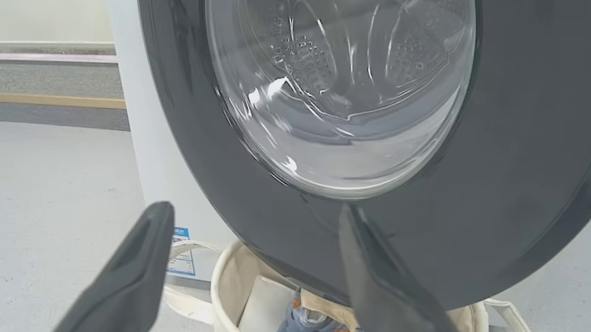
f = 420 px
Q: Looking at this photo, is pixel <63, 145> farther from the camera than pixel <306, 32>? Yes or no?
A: yes
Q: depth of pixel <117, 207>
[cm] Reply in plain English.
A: Seen from the camera, pixel <117, 207> lies at a depth of 102.4cm.
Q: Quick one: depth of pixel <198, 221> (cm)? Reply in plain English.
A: The camera is separated from pixel <198, 221> by 68.8cm.
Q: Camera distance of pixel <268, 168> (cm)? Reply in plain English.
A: Pixel <268, 168> lies at roughly 51.6cm from the camera.
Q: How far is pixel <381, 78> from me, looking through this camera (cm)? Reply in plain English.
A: In camera coordinates, pixel <381, 78> has a depth of 53.3cm.
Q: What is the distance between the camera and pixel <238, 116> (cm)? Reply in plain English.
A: Relative to the camera, pixel <238, 116> sits at a depth of 54.7cm.
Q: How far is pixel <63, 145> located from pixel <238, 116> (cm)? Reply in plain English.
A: distance from pixel <63, 145> to pixel <238, 116> is roughly 103.2cm
